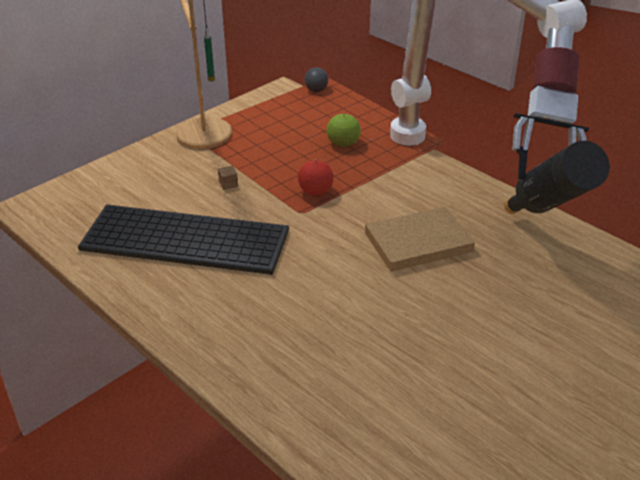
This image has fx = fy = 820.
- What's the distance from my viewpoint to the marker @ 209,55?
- Roughly 1.50 meters
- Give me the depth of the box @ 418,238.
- Roughly 1.46 meters
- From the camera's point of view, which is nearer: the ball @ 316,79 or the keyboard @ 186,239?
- The keyboard
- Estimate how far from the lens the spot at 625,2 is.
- Roughly 4.52 meters
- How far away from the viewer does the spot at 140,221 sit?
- Roughly 1.51 meters
